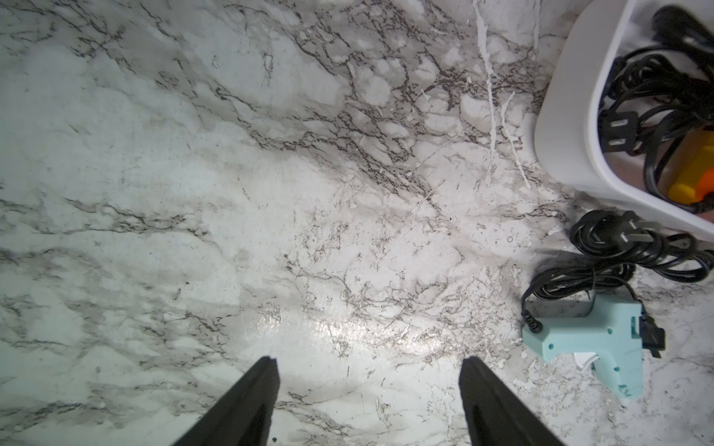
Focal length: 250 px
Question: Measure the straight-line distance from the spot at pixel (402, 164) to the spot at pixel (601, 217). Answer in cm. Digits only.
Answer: 16.4

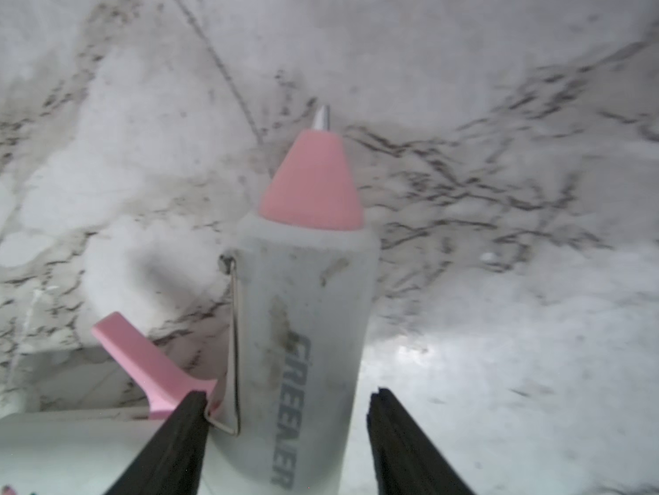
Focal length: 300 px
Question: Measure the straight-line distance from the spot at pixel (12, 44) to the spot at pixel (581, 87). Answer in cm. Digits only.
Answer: 19.6

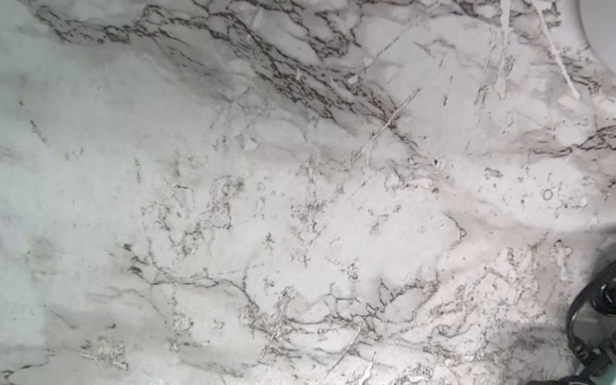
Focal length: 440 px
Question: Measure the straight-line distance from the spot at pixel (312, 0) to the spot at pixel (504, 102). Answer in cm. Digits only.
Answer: 9.8

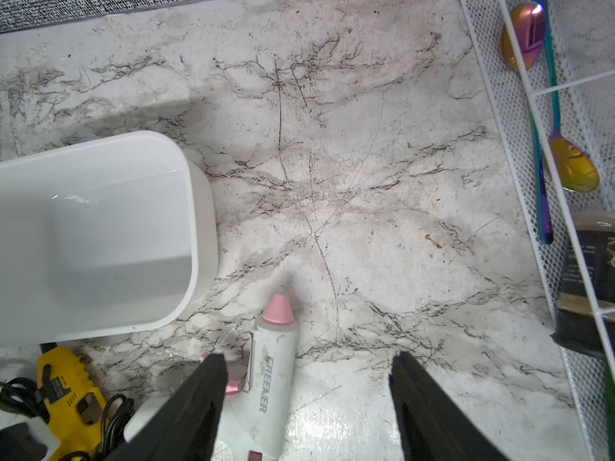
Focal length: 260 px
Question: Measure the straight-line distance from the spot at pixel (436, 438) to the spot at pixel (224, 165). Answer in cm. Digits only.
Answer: 28.1

